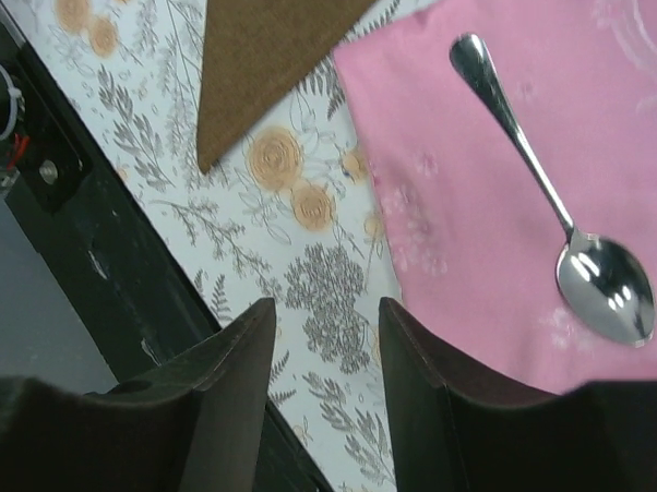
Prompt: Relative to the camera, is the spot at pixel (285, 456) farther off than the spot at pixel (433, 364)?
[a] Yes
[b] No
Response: a

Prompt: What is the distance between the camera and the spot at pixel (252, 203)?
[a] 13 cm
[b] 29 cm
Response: b

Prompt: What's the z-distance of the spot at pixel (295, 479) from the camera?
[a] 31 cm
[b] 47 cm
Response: a

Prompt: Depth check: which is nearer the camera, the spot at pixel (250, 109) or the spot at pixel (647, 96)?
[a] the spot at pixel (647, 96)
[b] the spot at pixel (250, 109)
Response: a

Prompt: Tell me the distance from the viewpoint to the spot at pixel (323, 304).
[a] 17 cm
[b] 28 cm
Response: b

